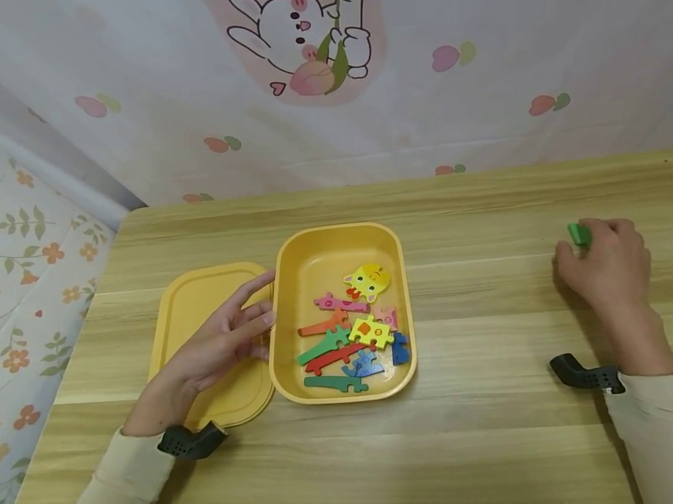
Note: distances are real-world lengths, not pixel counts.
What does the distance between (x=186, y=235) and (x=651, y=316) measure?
631 millimetres

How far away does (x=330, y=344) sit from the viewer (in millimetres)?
453

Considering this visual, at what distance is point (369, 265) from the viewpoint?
1.651 feet

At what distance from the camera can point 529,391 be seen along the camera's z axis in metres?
0.391

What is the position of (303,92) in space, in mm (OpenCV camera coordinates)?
(-40, -218, 447)

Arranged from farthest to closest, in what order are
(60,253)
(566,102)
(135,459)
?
(60,253) > (566,102) > (135,459)

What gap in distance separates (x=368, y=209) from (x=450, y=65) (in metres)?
0.241

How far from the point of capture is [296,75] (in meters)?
0.425

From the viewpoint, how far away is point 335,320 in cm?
46.6

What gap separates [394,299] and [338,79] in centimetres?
31.2

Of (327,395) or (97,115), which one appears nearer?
(327,395)

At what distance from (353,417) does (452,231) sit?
30.8cm

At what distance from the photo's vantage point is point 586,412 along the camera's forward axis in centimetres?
37.2

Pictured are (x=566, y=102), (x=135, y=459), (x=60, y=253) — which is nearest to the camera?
(x=135, y=459)

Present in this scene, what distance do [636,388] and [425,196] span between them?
0.369 meters

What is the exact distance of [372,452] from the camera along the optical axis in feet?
1.285

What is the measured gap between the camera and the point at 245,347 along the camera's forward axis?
1.458 ft

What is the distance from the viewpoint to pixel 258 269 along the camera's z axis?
21.15 inches

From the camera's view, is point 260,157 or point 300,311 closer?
point 300,311

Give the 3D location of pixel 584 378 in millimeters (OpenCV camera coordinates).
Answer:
(255, 145, 352)

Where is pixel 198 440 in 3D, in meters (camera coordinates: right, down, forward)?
(-0.138, 0.211, 0.371)

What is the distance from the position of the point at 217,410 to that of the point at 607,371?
0.432 m
